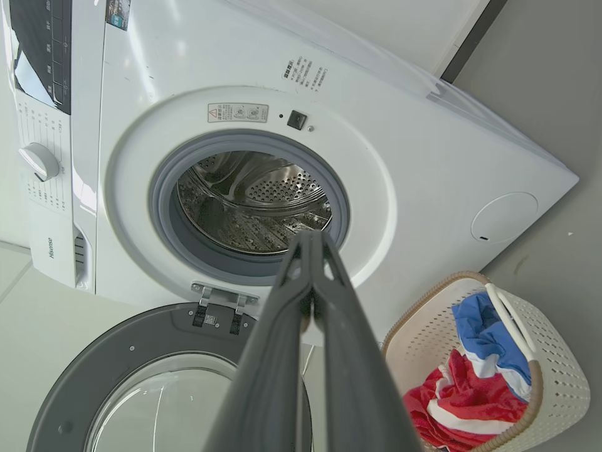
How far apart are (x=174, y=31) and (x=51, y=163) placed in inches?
10.98

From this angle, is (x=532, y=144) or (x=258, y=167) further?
(x=258, y=167)

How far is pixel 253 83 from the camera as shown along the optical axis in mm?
377

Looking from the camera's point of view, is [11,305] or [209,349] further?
[11,305]

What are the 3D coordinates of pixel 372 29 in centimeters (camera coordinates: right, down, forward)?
(19.8, -55.3, 86.0)

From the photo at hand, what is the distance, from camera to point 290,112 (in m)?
0.421

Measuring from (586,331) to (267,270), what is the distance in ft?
1.804

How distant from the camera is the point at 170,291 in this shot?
64.2cm

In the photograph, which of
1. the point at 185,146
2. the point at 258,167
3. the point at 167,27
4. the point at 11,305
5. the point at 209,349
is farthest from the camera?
the point at 11,305

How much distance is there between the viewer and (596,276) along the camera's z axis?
448mm

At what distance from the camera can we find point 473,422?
1.464ft

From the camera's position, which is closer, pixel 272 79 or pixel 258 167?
pixel 272 79

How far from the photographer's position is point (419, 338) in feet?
2.053

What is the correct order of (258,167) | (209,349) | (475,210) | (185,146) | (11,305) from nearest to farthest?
(185,146) → (475,210) → (209,349) → (258,167) → (11,305)

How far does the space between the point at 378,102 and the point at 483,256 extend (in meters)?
0.382

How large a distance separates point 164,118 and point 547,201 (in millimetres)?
615

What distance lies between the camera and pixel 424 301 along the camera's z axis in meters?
0.569

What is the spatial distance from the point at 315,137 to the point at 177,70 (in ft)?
0.637

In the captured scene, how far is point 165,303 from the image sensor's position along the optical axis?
0.664 metres

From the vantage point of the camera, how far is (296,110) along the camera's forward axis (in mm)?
419

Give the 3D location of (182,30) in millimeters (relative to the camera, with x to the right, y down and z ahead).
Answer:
(-133, -218, 343)

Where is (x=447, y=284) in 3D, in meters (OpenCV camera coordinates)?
(0.252, 0.102, 0.533)

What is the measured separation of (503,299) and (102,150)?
1.968 feet
